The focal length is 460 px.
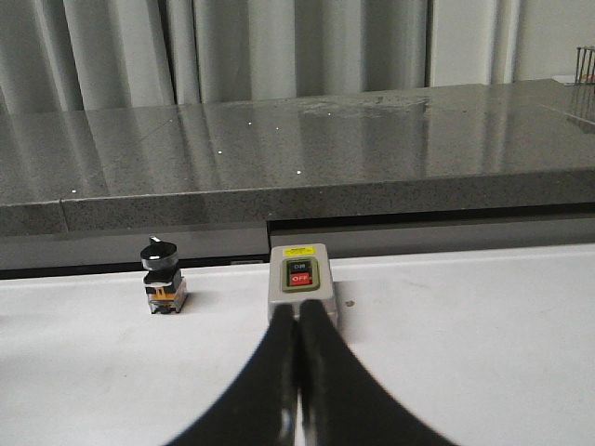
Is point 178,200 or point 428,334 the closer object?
point 428,334

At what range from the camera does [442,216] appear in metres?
0.526

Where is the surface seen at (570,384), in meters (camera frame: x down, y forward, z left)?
(0.126, 0.339, -0.203)

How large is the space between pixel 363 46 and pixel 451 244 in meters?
0.612

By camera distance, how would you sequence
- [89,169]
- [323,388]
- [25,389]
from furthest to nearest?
1. [89,169]
2. [25,389]
3. [323,388]

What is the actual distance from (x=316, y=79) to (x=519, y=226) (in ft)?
2.233

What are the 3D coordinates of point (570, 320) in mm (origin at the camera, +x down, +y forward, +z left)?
(95, 407, -243)

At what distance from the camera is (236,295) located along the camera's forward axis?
48.0cm

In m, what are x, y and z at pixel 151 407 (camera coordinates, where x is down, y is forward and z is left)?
(0.147, 0.348, 0.108)

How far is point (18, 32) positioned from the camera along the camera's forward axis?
1.012m

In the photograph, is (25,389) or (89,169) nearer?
(25,389)

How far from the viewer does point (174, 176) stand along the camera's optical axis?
1.844 feet

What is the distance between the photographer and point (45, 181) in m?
0.573

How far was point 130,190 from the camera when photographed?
20.48 inches

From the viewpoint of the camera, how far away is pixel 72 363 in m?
0.399

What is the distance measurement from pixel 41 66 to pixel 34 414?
922 millimetres

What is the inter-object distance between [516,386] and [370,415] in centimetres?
32.9

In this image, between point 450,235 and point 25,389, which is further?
point 450,235

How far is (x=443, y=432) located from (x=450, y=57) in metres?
0.895

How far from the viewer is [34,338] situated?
1.430 ft

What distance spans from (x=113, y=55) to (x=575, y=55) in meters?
1.019

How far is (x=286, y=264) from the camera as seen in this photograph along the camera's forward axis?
42.9 centimetres

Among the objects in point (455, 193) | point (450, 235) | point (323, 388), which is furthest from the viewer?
point (450, 235)
